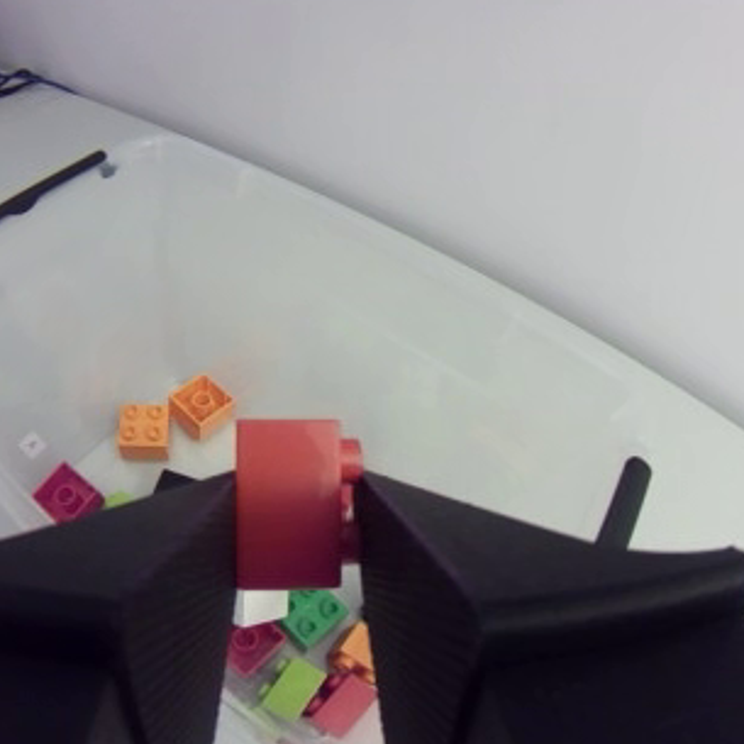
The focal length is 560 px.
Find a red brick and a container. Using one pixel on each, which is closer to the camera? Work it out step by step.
Red brick: pixel (293, 501), depth: about 10.0 cm
Container: pixel (40, 293), depth: about 26.0 cm
Compare the depths: 10.0 < 26.0
Answer: red brick
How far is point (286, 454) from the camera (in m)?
0.104
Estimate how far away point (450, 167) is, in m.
0.477
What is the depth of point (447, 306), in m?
0.225
